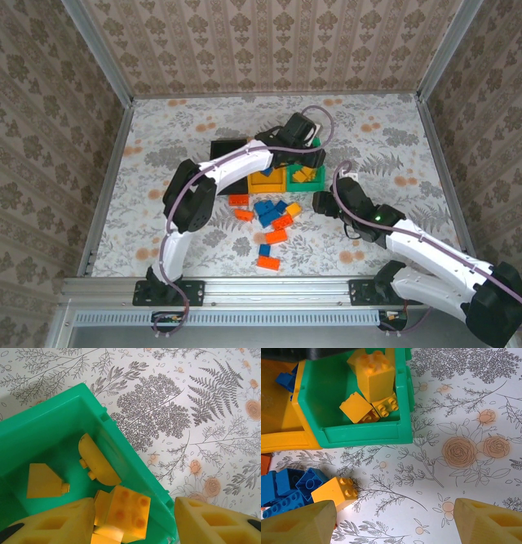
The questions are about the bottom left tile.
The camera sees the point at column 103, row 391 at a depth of 22.0 centimeters.
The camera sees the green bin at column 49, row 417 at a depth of 12.3 centimeters.
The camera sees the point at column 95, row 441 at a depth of 17.1 centimeters.
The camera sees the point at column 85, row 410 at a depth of 13.8 centimeters.
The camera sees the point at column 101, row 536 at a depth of 13.0 centimeters.
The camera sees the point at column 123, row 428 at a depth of 21.6 centimeters.
